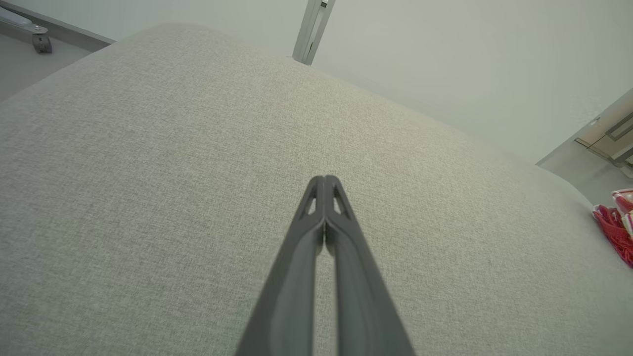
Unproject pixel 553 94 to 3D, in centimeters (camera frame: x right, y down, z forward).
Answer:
(72.1, -23.0, 70.3)

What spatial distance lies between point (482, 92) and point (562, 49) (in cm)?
21.3

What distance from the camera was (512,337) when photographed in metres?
0.216

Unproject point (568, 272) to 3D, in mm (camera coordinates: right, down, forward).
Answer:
(329, 134, 296)

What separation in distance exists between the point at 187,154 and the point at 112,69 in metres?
0.160

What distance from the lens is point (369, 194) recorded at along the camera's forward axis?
9.95 inches

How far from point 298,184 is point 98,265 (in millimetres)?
155

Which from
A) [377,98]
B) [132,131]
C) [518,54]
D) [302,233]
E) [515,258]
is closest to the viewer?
[302,233]

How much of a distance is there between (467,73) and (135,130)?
819 mm

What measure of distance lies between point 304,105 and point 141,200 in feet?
0.699

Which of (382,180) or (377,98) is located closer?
(382,180)

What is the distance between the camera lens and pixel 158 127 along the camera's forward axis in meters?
0.219

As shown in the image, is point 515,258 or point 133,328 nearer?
point 133,328

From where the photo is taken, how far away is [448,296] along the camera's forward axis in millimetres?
216

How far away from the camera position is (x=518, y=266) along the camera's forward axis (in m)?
0.266

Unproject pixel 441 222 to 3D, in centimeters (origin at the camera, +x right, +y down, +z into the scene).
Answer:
(13.7, 5.8, 26.3)

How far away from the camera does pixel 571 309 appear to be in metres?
0.259

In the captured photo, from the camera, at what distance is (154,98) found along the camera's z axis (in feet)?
0.795

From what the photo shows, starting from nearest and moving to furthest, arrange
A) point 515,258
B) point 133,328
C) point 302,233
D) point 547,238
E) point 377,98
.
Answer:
point 302,233
point 133,328
point 515,258
point 547,238
point 377,98

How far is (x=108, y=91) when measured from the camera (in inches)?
9.16

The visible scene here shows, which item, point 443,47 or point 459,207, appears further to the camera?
point 443,47

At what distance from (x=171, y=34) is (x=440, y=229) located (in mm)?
451

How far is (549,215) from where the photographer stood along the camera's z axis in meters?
0.371
